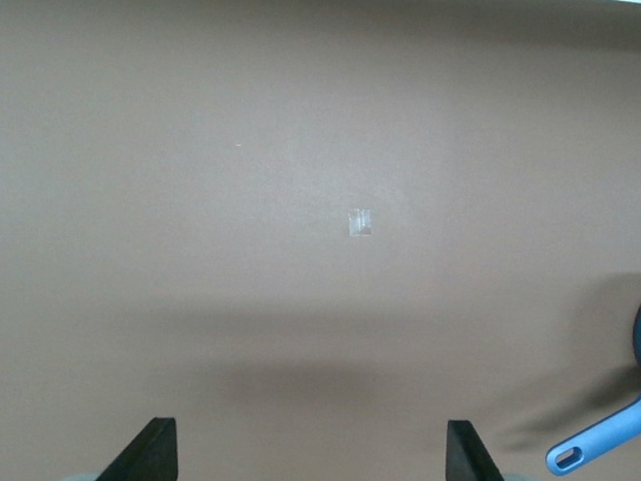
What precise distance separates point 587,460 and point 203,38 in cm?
59.3

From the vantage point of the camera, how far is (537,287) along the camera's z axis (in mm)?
528

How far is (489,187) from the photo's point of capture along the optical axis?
0.524 m

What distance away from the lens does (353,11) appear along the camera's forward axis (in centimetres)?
51.7

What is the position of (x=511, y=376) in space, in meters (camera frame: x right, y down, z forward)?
(0.227, 0.161, 0.529)

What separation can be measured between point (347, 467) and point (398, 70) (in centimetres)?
46.1

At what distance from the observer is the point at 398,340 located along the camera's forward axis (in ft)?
1.723

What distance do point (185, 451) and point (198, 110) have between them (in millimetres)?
385

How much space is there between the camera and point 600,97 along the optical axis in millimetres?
525

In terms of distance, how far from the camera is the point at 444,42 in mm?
520

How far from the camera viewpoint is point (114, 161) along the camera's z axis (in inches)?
20.29

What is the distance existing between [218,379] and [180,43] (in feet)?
1.232

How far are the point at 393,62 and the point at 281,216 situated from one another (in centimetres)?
21.5

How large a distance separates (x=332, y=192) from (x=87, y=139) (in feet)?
0.899

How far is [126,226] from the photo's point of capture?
517 millimetres

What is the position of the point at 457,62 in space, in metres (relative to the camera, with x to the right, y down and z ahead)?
(0.157, -0.203, 0.520)

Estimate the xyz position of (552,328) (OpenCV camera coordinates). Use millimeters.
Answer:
(277, 105, 529)

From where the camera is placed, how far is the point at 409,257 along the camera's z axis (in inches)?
20.62
